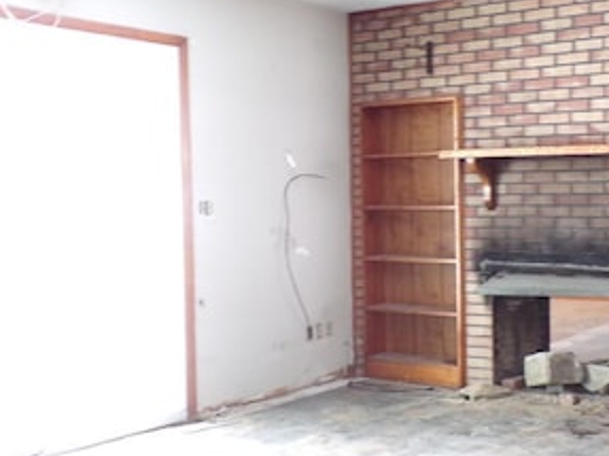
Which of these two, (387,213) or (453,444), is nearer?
(453,444)

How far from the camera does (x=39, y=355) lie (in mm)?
4687

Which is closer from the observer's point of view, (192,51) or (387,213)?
(192,51)

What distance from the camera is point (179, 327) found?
17.4 feet

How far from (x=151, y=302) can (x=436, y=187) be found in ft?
7.00

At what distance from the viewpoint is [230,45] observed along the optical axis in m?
5.59

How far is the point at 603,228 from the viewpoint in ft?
17.3

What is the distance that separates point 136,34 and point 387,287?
8.43ft

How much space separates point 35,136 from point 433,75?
2.60 meters

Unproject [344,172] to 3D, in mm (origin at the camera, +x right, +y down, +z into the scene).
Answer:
(298, -393, 6404)

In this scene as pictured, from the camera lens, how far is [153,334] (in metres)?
5.20

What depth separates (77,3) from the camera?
4786 millimetres

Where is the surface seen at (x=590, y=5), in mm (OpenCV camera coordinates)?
(1734, -1359, 5229)

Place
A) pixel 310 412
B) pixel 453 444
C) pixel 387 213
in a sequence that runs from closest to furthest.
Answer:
pixel 453 444 < pixel 310 412 < pixel 387 213

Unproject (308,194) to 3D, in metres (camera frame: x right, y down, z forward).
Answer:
(0.04, -0.23, 6.11)

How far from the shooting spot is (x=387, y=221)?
6.45 m

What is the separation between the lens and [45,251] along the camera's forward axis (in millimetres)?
4724

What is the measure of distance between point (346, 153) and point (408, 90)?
66 cm

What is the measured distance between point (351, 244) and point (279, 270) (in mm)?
761

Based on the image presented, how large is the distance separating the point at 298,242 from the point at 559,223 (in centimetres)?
174

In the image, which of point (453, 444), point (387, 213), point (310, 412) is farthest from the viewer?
point (387, 213)

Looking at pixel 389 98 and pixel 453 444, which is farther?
pixel 389 98

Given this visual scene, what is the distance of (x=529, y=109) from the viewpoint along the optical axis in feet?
18.2
